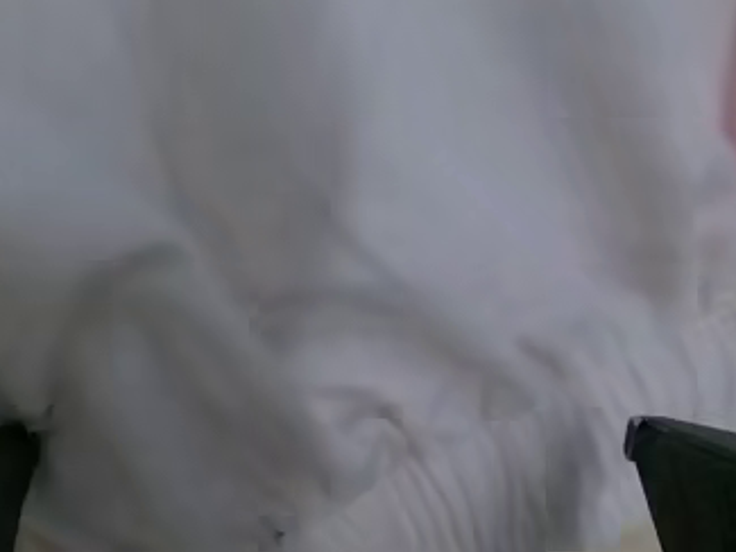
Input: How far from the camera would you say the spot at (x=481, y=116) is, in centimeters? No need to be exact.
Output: 10cm
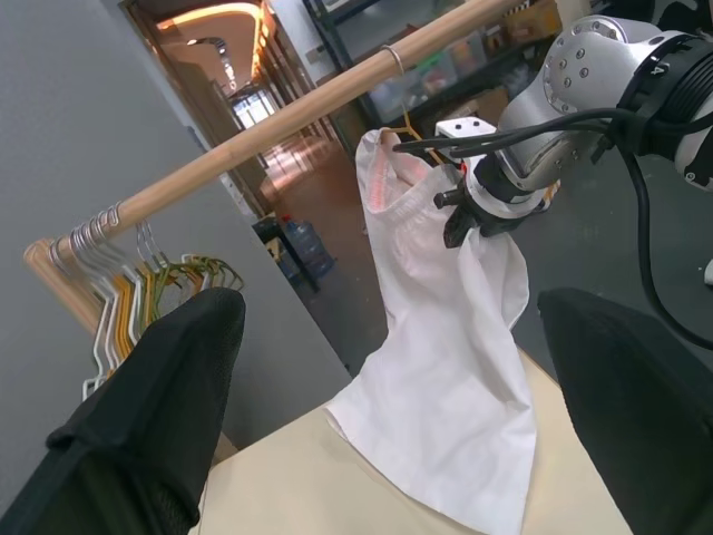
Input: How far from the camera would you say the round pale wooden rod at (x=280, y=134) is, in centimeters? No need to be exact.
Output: 39cm
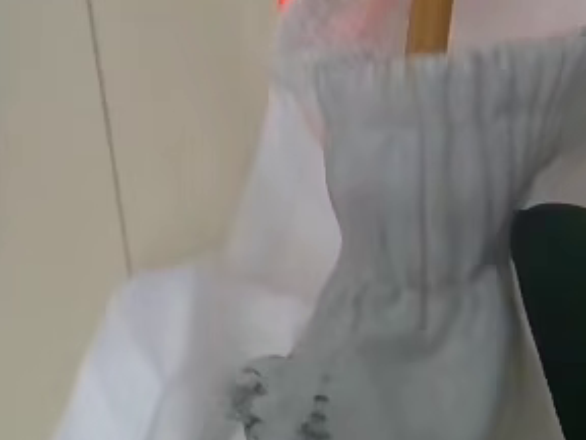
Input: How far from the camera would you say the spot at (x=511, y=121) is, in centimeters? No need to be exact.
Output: 9cm
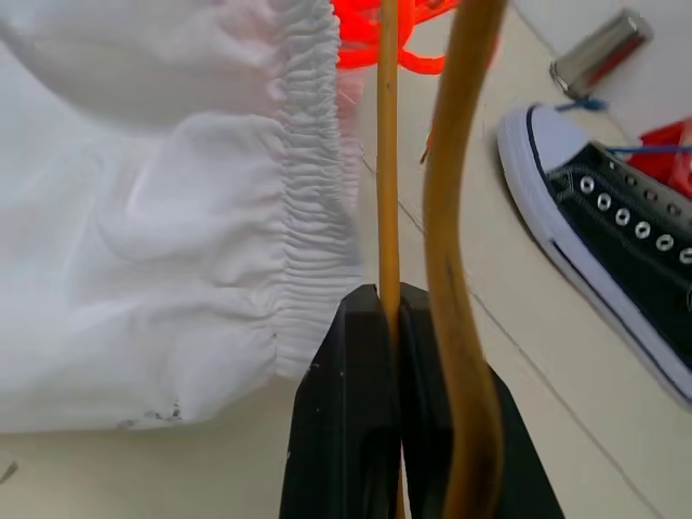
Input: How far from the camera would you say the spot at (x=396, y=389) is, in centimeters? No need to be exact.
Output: 6cm
